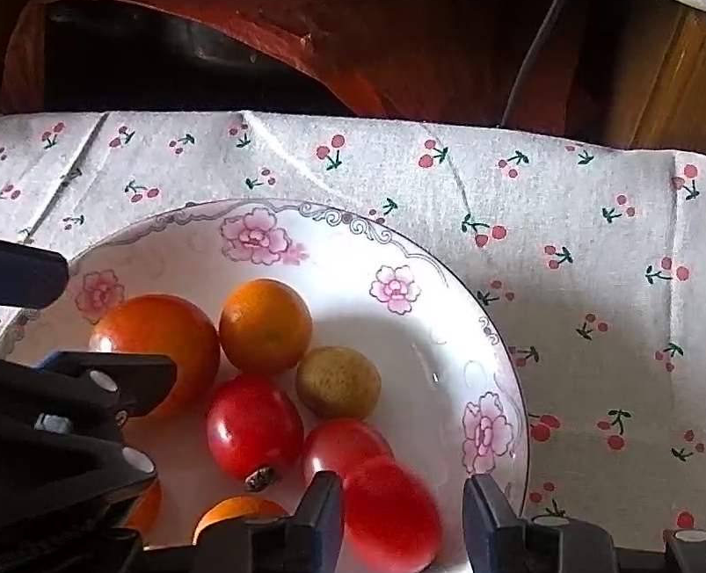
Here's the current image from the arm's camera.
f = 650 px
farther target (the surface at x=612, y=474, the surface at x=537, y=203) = surface at x=537, y=203
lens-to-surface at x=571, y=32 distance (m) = 0.40
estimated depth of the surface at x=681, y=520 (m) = 0.19
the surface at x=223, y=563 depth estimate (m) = 0.08
